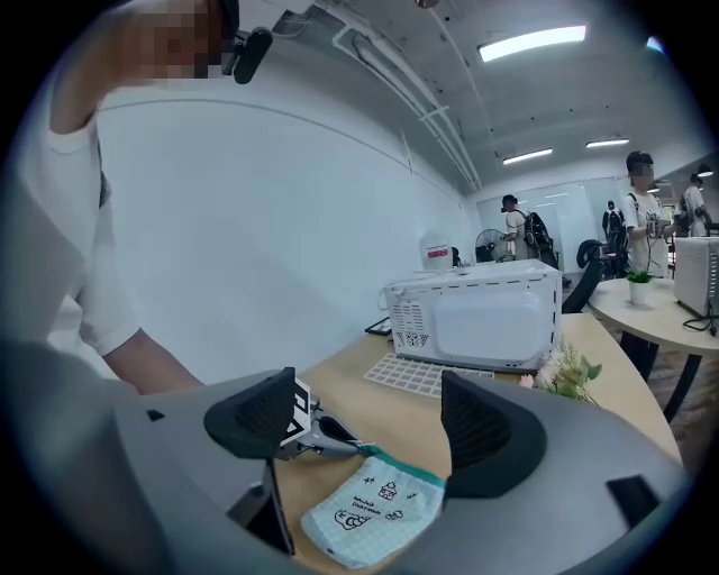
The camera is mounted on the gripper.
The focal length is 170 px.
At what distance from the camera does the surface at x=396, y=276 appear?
1350 mm.
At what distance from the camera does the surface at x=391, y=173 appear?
1458 mm.
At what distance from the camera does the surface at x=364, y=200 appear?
1161 mm.
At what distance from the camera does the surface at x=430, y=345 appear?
463 mm.
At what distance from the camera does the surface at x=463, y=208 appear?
3765 mm.
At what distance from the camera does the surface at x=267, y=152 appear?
678 mm.
